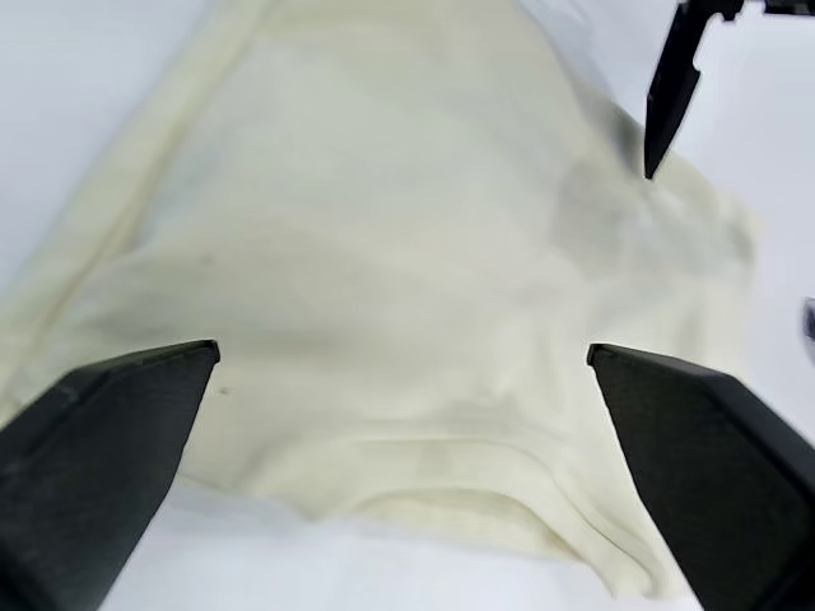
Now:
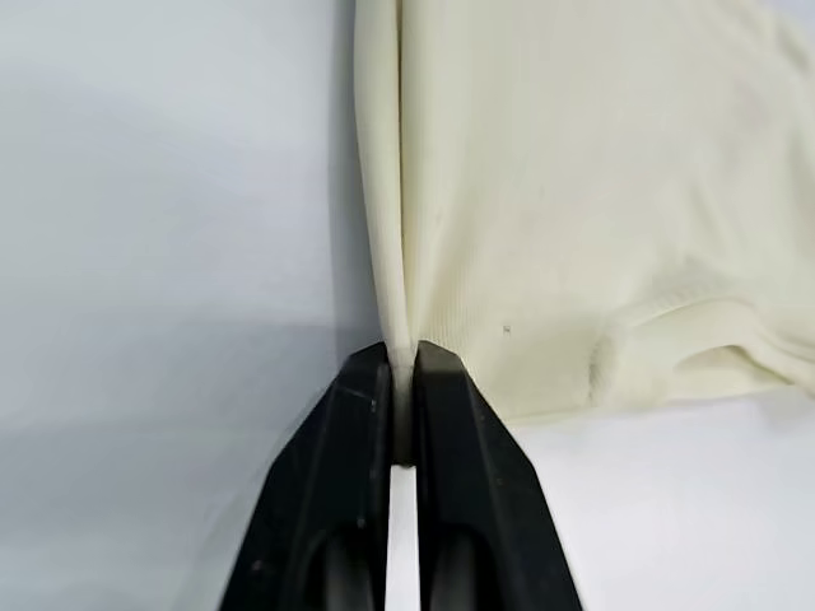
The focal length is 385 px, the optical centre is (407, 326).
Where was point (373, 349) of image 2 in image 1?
on the gripper
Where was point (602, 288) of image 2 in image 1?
[299, 415]
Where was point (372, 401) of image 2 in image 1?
on the gripper
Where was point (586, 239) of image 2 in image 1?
[289, 367]
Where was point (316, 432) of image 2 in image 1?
on the gripper
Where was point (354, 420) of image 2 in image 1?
on the gripper
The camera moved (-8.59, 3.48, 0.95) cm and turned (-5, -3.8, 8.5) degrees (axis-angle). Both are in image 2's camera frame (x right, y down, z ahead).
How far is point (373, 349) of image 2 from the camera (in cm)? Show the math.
In image 1: it moves with the camera, so can't triangulate
Depth ≈ 7.8 cm
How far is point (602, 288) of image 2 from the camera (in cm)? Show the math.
In image 1: (299, 415)
Lens distortion: small
Without the rotation = (299, 415) rotated by (5, 3.8, -8.5) degrees = (339, 392)
Disparity in x = 339 − 602 = -263 px
Pixels from centre = 339 − 407 = -68 px
Depth = (focal length × move right − pixels from centre × move ahead) / disparity = (385 × (-8.59) − (-68) × 0.95) / (-263) = (-3307.15 − (-64.6)) / (-263) = -3242.55 / (-263) = 12.3 cm
